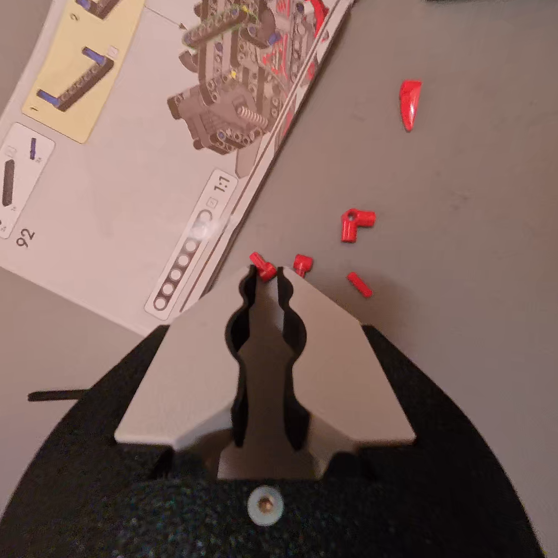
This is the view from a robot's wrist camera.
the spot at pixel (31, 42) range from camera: 0.153 meters
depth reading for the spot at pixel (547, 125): 0.171 meters
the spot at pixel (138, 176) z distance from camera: 0.151 meters
